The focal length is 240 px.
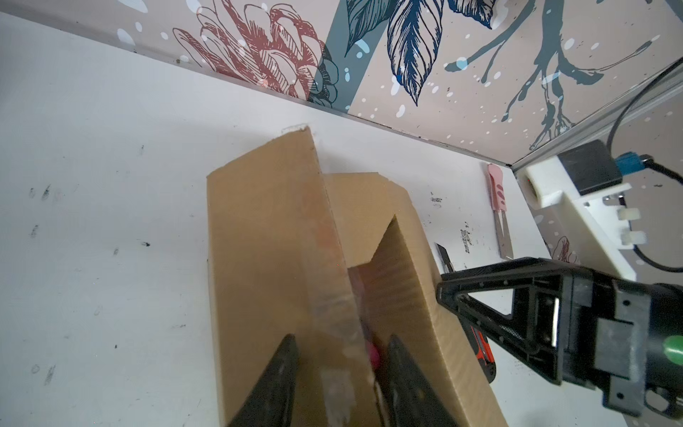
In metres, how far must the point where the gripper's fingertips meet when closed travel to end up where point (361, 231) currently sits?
0.087

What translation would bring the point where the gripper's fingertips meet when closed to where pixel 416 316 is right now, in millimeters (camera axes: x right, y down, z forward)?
(57, 23, 82)

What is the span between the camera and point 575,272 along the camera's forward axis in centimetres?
14.5

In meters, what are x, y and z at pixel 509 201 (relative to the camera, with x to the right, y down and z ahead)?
(0.426, -0.016, 0.602)

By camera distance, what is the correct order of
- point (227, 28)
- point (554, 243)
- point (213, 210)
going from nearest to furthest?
point (213, 210) → point (227, 28) → point (554, 243)

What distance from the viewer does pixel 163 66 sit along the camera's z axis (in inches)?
13.67

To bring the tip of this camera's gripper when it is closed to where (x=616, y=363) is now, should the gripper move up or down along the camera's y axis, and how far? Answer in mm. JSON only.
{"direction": "down", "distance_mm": 27}

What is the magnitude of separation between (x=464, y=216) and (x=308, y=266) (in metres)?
0.483

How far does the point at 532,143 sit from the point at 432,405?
80.1 cm

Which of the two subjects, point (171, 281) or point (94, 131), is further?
point (94, 131)

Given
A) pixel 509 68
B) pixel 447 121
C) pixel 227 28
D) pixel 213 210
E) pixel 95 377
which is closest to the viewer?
pixel 213 210

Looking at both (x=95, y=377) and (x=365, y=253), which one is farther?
(x=95, y=377)

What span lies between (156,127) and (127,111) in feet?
0.117

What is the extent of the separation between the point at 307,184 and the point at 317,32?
0.371 metres

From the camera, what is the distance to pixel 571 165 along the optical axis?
0.537 feet

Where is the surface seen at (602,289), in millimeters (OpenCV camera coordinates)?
(153, 44, 140)

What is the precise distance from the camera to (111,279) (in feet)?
0.744

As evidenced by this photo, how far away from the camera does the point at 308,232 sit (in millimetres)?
103

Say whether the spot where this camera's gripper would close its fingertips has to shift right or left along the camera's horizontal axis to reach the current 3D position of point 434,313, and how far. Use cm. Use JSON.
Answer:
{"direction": "right", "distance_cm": 6.9}

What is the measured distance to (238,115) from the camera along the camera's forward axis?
36.7cm

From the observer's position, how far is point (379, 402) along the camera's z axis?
7.8cm

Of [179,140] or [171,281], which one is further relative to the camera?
[179,140]

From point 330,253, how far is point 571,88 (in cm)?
69.4

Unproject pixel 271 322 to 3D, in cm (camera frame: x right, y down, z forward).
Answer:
(-2.8, 4.3, 9.7)

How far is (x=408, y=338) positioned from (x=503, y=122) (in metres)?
0.602

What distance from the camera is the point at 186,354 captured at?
22.7 cm

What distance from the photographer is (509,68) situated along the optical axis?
46.6cm
